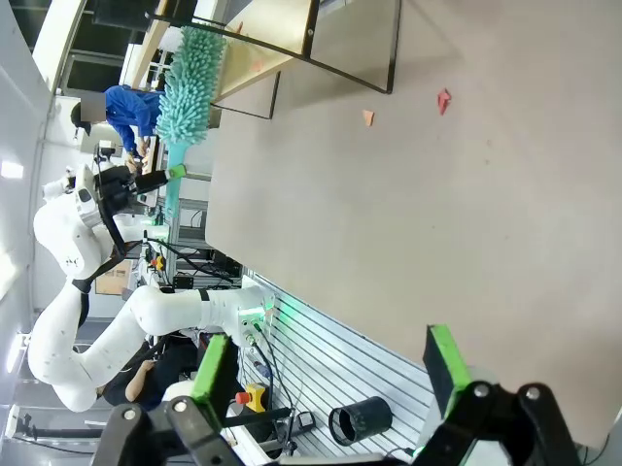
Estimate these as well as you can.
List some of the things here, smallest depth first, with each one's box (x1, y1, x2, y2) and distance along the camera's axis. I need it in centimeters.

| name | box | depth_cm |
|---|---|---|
| red paper scrap | [437, 88, 452, 116] | 40.9 |
| orange paper scrap | [363, 110, 375, 127] | 52.9 |
| black cylindrical cup | [328, 396, 393, 447] | 63.9 |

